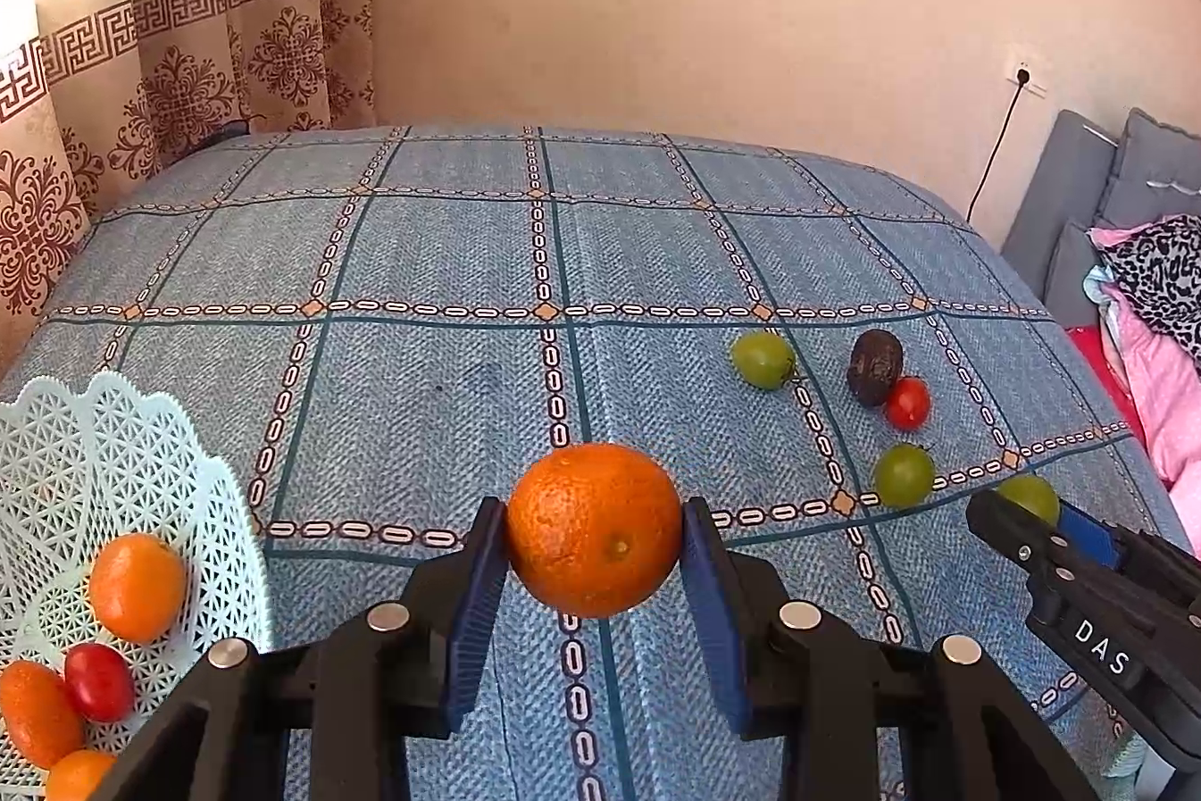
To keep a tool well away from the red tomato near (905, 409), on which side of the orange near (593, 514) should it wait, right or left in the image?
left
If x-coordinates increased from the right edge toward the left edge, would the orange near (593, 514) have a higher x-coordinate than the red tomato near (905, 409)?
yes
Would someone who claims the blue cloth near (379, 321) lies left of the image centre be mistaken?
no
If one sentence says the lattice basket near (141, 478) is not left of centre and another says the lattice basket near (141, 478) is not right of centre, which sentence is wrong, the first or the second?
the first
